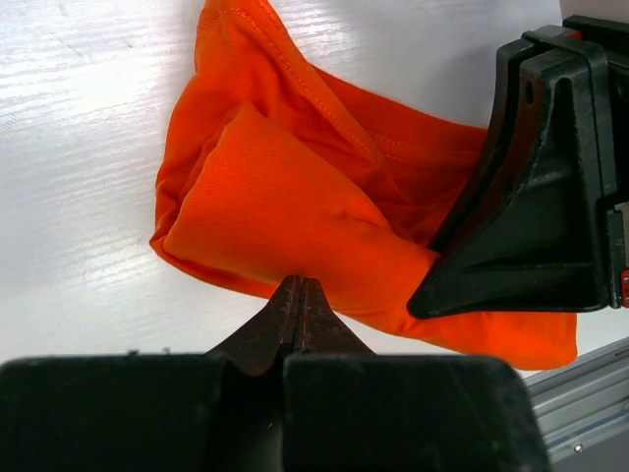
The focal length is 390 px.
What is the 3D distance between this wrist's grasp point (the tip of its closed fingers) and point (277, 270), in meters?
0.014

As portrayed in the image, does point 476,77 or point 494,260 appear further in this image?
point 476,77

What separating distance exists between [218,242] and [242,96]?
0.224 feet

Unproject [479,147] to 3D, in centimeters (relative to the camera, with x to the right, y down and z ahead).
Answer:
(9.5, -5.5, 22.4)

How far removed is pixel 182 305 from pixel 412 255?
12.9cm

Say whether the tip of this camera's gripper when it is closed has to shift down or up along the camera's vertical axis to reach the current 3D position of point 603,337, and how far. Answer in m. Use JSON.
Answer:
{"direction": "down", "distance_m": 0.068}

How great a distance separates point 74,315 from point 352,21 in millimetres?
206

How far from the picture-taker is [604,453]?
1.361ft

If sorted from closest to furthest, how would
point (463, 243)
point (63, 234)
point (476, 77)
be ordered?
point (463, 243) → point (63, 234) → point (476, 77)

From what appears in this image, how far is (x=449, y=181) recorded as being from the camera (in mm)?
229

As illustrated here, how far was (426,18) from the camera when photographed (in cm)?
19.4

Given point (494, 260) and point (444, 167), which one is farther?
point (444, 167)

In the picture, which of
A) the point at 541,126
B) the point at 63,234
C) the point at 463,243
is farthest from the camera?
the point at 63,234

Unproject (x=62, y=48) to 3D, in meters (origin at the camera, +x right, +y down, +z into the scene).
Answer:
(-0.106, -0.080, 0.158)

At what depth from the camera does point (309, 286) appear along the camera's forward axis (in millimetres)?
128

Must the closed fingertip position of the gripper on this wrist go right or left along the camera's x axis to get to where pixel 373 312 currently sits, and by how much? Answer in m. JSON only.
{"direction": "right", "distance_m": 0.032}

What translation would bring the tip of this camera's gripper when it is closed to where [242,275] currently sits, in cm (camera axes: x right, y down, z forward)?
(-2.6, -0.2, 1.4)

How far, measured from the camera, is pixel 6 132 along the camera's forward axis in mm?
163

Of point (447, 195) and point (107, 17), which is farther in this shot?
point (447, 195)

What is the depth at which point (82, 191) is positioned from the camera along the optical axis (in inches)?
7.08

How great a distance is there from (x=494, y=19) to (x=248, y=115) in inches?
5.93

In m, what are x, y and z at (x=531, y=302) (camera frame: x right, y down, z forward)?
(0.091, 0.026, 0.162)

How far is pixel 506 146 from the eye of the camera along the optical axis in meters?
0.155

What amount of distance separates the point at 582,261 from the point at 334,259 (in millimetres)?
96

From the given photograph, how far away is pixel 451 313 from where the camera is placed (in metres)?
0.176

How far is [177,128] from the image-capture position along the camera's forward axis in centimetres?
17.0
